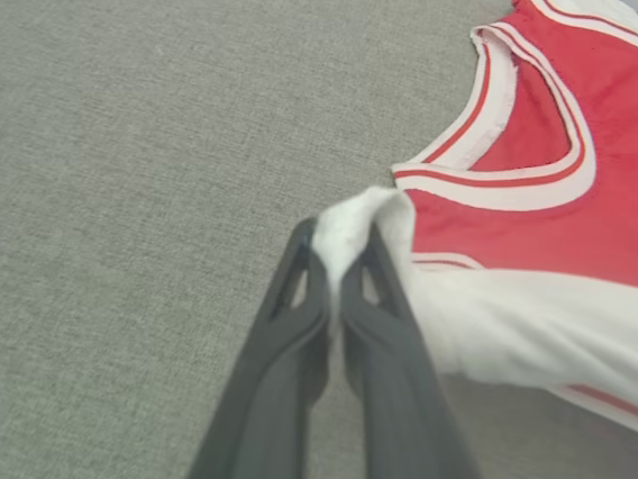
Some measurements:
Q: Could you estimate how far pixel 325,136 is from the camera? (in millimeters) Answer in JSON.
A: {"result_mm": 259}
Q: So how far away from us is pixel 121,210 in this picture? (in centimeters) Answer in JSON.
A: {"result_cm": 22.0}
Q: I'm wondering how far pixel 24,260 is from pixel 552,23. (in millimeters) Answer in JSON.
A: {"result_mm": 333}
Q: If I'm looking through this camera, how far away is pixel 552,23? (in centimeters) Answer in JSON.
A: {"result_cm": 34.9}
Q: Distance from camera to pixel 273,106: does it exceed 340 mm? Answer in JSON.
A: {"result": false}
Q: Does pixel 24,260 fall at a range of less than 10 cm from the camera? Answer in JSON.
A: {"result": false}
